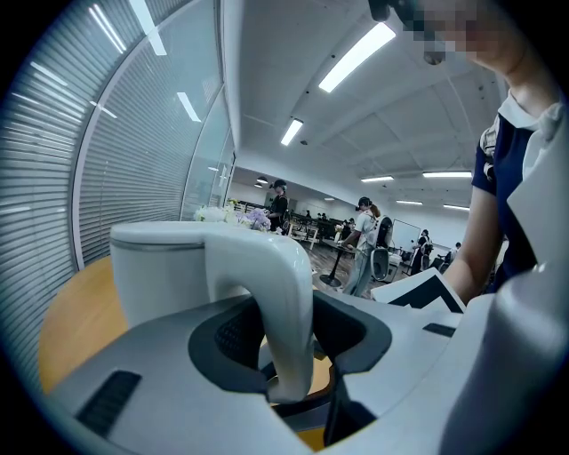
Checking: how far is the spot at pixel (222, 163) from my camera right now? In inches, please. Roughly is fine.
92 in
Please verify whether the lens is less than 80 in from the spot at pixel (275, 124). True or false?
false
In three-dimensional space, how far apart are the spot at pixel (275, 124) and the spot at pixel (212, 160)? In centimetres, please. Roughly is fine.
249 cm
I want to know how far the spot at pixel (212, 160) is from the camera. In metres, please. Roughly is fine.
1.70 m
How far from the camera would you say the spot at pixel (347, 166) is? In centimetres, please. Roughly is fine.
471 cm
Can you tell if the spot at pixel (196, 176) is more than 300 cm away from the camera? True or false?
false
